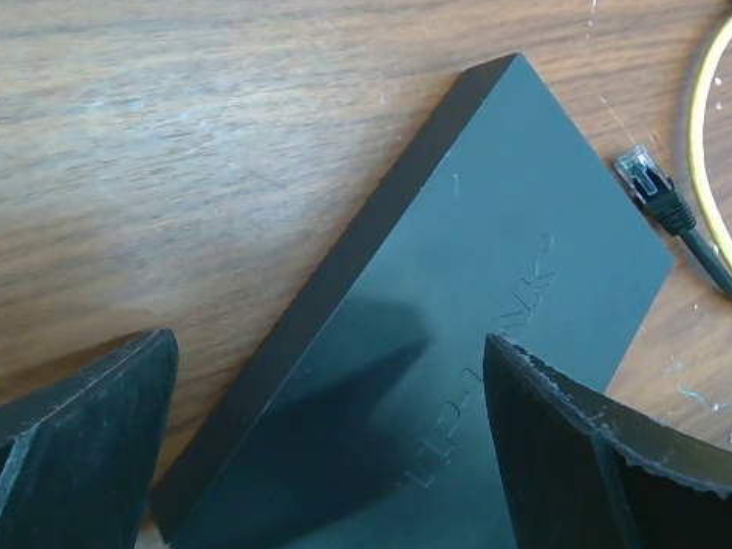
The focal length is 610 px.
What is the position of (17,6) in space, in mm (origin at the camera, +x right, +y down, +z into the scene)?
(-79, -61, 132)

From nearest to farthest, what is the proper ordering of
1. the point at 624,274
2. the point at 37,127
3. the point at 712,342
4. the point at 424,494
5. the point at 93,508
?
the point at 93,508 < the point at 37,127 < the point at 424,494 < the point at 624,274 < the point at 712,342

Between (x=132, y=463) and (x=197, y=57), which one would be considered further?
(x=197, y=57)

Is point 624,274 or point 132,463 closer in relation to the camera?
point 132,463

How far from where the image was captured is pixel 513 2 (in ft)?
0.661

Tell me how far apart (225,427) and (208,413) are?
0.046 ft

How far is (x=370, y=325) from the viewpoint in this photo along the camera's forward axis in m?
0.154

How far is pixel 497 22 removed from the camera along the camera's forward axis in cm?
19.9

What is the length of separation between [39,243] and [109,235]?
1.5cm

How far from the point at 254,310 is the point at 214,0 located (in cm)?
8.3

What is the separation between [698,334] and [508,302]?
14.0 cm

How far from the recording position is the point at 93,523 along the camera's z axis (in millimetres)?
102

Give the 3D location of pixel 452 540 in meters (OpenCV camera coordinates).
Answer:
(0.024, 0.074, 0.172)

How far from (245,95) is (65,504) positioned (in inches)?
4.24

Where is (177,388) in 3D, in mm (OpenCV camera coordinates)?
(-49, 30, 157)

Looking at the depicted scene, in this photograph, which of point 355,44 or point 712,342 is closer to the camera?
point 355,44

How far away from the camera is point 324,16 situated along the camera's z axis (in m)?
0.168

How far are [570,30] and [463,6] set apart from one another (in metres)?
0.049

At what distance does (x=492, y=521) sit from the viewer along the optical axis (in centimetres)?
17.8

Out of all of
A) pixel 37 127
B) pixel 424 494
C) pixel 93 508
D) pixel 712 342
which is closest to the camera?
pixel 93 508

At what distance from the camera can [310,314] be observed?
0.514 ft

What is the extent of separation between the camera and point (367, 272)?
0.153 meters

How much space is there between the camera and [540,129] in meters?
0.178
